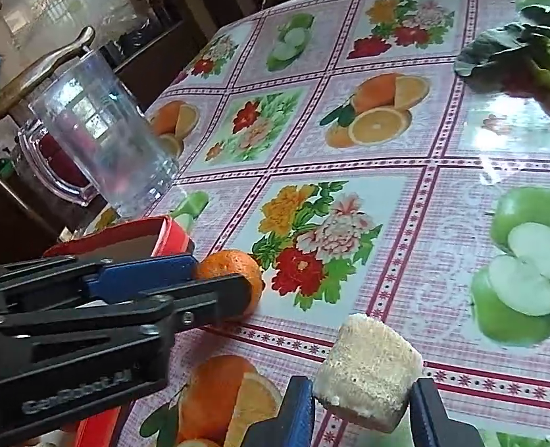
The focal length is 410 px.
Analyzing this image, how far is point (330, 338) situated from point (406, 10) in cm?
32.2

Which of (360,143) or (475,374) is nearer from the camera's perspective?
(475,374)

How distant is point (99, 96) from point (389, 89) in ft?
0.786

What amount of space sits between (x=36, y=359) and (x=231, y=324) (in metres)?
0.123

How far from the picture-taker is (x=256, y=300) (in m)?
0.198

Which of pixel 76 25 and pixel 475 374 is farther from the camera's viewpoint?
pixel 76 25

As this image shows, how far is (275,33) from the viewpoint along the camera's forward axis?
0.431m

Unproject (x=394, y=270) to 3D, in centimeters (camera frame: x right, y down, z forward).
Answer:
(5.4, 2.1, 17.9)

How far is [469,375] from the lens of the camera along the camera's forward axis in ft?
0.418

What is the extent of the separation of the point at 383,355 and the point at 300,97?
28.3cm

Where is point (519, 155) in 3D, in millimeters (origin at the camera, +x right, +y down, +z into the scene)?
(129, -41, 189)

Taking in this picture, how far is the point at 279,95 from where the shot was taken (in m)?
0.374

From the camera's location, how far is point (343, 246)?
20.6 cm

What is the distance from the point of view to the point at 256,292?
0.197 m

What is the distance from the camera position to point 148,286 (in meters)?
0.190

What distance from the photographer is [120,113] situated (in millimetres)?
334

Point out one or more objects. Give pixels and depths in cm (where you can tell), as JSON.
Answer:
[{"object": "pale cut chunk", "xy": [364, 380], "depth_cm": 11.1}, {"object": "orange", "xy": [247, 264]}]

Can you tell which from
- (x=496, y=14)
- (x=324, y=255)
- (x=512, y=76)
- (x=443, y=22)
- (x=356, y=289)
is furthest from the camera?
(x=443, y=22)
